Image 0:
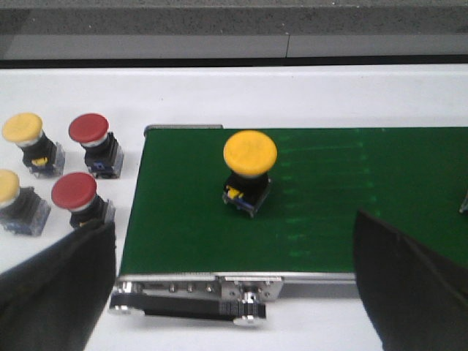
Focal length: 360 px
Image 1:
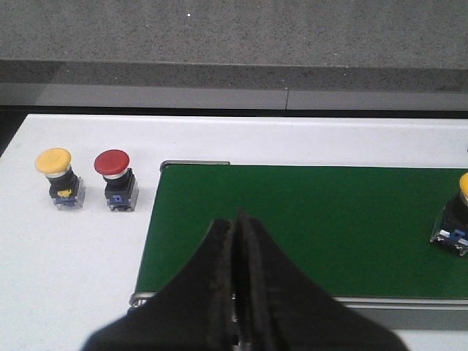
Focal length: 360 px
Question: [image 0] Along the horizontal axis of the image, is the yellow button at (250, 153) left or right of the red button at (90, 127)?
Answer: right

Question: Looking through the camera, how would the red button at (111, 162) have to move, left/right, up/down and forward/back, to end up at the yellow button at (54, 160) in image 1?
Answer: left 2.5 inches, up 0.1 inches and forward 0.1 inches

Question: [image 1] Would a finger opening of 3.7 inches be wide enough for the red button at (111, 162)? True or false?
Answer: true

